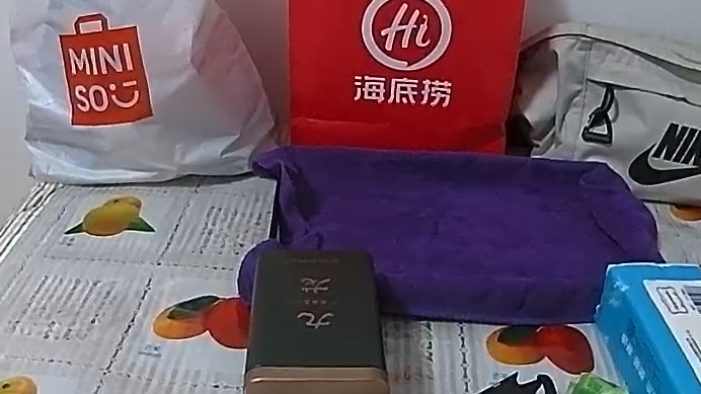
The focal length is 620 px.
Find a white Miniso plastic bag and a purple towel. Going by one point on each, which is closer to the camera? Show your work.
White Miniso plastic bag: at (142, 83), depth ~ 50.1 cm
Purple towel: at (485, 239), depth ~ 55.3 cm
Depths: 50.1 < 55.3
Closer to the camera: white Miniso plastic bag
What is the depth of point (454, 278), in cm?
45.0
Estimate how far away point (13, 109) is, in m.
0.70
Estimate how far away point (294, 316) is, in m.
0.37
